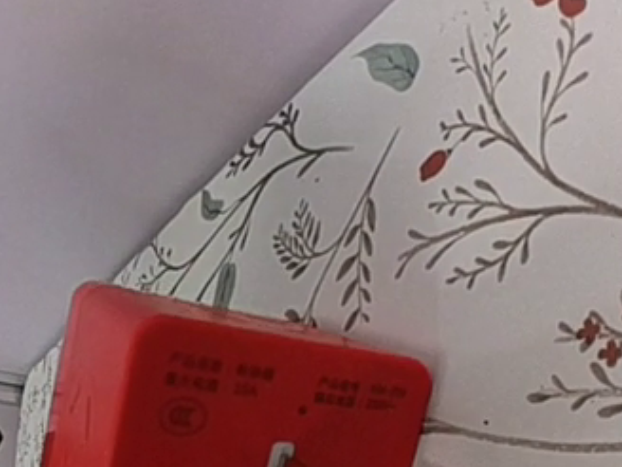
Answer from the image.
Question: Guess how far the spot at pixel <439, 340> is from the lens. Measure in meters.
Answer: Roughly 0.123 meters.

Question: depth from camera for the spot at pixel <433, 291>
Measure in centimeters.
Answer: Around 12.8 centimeters.

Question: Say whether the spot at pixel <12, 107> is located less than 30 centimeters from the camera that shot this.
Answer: Yes

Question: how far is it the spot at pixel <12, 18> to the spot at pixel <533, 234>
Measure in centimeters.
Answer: It's about 15.9 centimeters.

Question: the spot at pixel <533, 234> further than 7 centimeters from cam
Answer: Yes

